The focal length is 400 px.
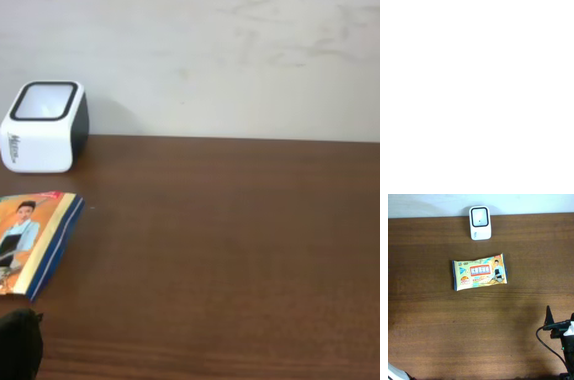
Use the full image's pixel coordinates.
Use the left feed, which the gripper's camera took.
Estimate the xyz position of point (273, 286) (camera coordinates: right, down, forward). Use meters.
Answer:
(0.072, 0.083, 0.341)

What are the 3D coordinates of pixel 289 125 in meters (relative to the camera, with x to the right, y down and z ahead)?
(0.156, -0.101, 0.611)

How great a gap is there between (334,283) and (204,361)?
0.137 m

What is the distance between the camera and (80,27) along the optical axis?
57.7 cm

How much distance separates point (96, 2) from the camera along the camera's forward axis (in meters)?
0.556

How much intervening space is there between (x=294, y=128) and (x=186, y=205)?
0.826 feet

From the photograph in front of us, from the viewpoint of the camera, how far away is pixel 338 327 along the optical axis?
29.9cm

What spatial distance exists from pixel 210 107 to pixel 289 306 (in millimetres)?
370

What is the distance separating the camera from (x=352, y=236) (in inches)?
15.67

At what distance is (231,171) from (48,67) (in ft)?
1.046

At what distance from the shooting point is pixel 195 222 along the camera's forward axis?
430mm

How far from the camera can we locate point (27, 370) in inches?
3.72

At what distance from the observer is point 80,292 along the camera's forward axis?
1.141 ft

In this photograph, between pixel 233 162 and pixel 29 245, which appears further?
pixel 233 162

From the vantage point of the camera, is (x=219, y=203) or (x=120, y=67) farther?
(x=120, y=67)

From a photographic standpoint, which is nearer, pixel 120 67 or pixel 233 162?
pixel 233 162

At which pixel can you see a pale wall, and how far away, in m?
(273, 37), 0.547 m

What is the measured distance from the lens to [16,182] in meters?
0.521
